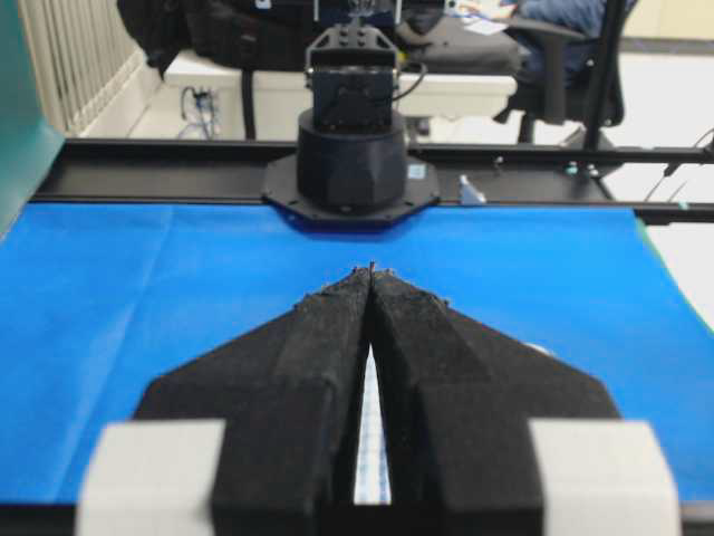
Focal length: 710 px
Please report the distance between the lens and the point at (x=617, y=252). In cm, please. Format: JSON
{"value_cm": 73}
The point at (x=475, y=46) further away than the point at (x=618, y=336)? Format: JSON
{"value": true}
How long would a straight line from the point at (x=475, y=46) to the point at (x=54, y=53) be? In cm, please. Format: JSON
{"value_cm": 106}
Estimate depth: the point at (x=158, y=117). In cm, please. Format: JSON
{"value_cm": 284}
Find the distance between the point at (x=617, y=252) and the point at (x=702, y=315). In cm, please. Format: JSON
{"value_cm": 12}
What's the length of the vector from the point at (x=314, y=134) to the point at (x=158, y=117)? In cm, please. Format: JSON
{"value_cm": 226}
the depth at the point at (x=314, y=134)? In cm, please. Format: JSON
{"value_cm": 74}
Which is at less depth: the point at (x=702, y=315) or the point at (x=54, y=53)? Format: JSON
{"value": "point at (x=702, y=315)"}
